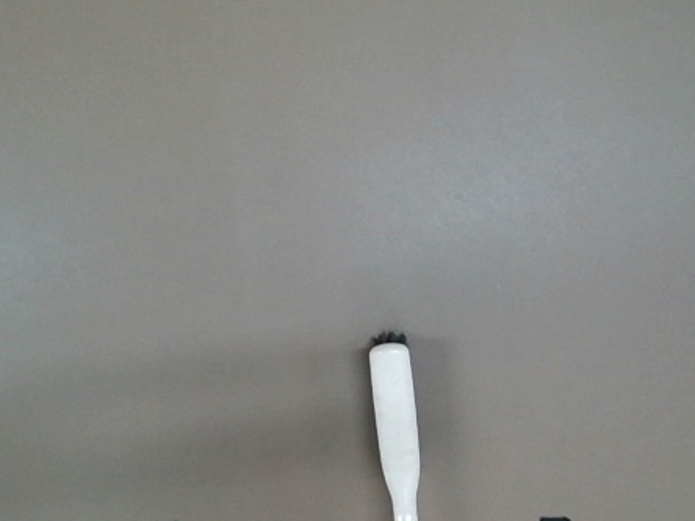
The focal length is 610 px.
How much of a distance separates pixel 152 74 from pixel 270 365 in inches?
12.20

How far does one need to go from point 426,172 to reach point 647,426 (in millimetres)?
348

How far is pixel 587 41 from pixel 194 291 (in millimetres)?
463

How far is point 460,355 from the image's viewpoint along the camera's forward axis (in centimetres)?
60.7

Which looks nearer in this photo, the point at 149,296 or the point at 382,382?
the point at 382,382

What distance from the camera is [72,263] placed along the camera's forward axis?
63.7 cm

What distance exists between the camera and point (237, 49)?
0.620m

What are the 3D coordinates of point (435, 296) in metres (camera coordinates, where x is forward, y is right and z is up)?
(0.608, 0.090, -0.037)

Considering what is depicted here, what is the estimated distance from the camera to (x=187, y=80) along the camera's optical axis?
624 mm

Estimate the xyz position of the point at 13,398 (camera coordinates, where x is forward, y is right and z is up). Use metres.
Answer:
(0.646, -0.345, -0.144)

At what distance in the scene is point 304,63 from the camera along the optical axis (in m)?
0.615

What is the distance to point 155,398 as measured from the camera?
0.634 meters

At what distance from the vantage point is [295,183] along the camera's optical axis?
61.8cm

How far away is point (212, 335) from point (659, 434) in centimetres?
47.5

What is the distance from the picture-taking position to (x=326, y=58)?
0.613m

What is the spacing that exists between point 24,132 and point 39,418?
29.1 cm

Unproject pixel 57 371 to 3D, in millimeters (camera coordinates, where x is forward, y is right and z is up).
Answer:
(641, -297, -116)

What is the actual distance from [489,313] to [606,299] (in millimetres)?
121

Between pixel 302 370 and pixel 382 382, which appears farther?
pixel 302 370

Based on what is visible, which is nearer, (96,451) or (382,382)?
(382,382)

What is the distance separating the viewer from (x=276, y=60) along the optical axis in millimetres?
617
